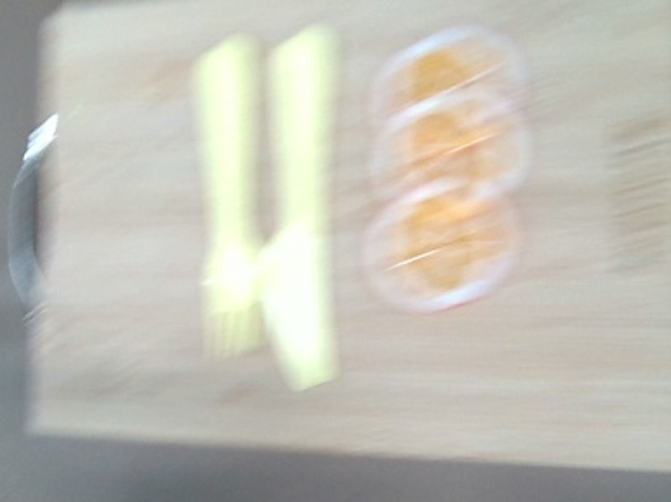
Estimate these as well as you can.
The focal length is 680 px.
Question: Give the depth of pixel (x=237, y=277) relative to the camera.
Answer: Roughly 13.4 inches.

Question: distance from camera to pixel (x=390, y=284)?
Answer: Roughly 12.7 inches.

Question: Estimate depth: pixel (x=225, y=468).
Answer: Roughly 13.1 inches.

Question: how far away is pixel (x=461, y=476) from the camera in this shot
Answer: Roughly 12.3 inches.

